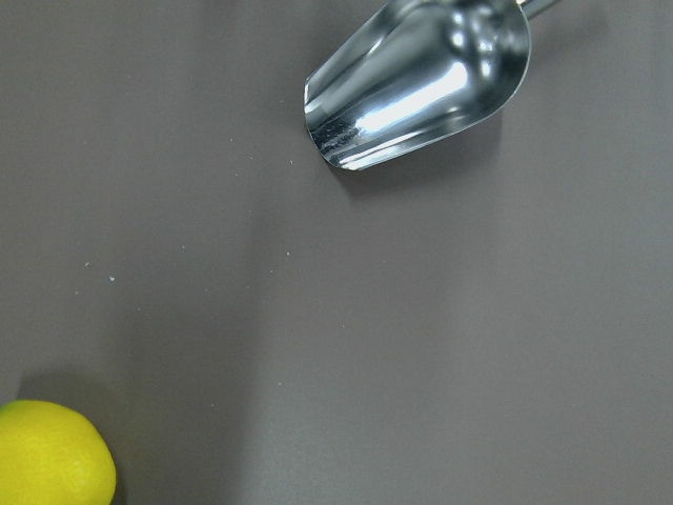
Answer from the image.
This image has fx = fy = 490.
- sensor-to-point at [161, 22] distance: 341mm
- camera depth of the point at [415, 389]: 333mm
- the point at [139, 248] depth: 332mm
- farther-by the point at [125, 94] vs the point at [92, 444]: 46mm
